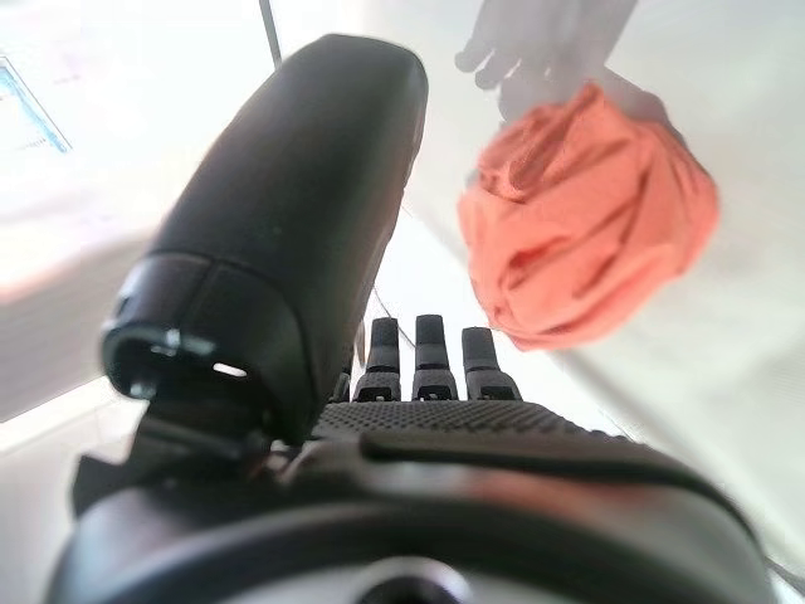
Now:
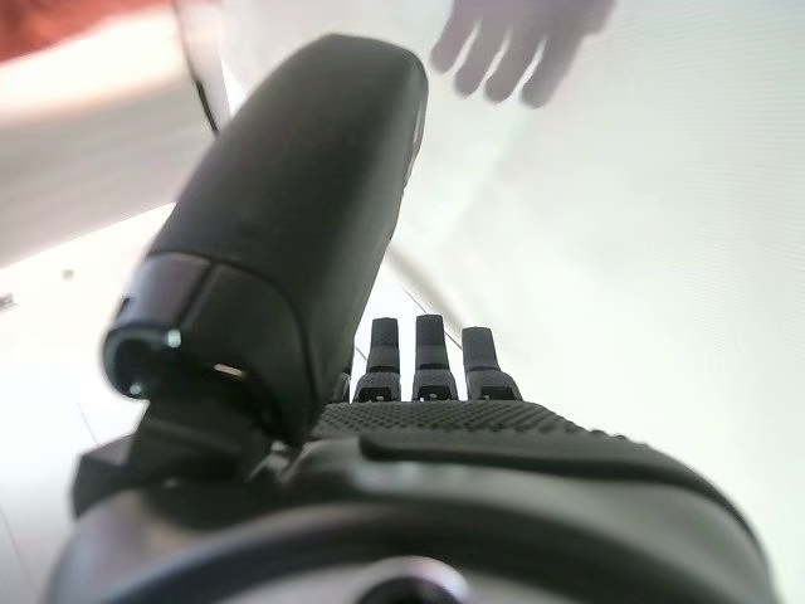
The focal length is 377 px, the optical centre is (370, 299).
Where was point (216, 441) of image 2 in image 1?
on the gripper
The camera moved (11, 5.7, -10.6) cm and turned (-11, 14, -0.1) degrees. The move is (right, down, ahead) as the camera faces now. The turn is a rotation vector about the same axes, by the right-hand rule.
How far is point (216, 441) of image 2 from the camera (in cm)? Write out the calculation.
Match in image 1: it moves with the camera, so can't triangulate
Depth by eye ≈ 5.1 cm
